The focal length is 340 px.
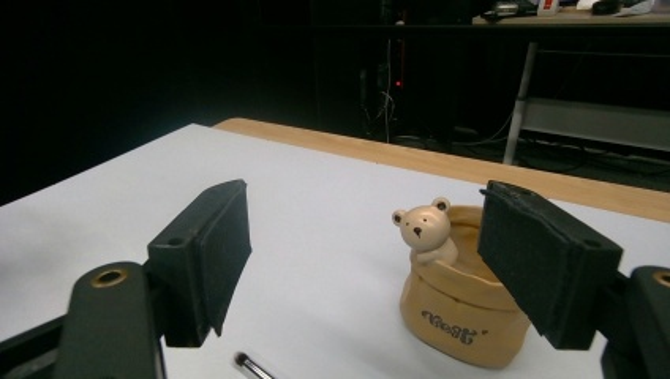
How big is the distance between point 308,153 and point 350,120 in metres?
1.23

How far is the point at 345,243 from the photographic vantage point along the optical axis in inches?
13.00

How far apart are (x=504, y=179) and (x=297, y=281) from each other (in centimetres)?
30.3

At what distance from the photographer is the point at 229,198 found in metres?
0.09

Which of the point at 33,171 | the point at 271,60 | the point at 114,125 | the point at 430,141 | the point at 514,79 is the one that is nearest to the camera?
the point at 33,171

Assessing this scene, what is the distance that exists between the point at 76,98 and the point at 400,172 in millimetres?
853

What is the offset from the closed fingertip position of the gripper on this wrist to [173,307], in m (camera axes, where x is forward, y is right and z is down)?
(-0.042, -0.042, 0.018)

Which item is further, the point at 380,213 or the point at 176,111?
the point at 176,111

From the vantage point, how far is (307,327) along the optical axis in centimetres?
25.4

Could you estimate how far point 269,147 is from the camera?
0.53m

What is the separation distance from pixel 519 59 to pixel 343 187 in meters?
1.54

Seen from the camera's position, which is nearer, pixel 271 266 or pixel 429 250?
pixel 429 250

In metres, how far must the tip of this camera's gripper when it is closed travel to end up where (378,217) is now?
0.25

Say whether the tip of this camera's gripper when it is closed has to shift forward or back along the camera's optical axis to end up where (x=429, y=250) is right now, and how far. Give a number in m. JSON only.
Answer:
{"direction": "forward", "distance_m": 0.078}

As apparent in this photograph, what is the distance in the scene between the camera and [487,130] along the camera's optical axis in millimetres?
1812

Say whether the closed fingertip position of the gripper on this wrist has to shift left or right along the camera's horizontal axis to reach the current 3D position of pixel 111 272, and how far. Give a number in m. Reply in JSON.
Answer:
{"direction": "left", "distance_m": 0.053}

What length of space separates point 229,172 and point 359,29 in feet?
2.75

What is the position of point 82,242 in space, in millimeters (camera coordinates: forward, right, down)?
(366, -270, 57)

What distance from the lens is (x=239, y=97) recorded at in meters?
1.25

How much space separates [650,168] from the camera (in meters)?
1.62

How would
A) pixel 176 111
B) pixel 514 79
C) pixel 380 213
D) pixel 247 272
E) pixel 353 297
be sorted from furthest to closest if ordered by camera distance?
pixel 514 79
pixel 176 111
pixel 380 213
pixel 247 272
pixel 353 297

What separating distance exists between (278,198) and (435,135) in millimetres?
1569

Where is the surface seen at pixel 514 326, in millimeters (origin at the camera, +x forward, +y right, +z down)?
(191, 101, 77)

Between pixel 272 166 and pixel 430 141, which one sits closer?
pixel 272 166

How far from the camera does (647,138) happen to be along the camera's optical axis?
129.7 cm

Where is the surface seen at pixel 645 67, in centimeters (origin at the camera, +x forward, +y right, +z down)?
(121.6, 110.7, -43.6)

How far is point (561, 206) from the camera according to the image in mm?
348
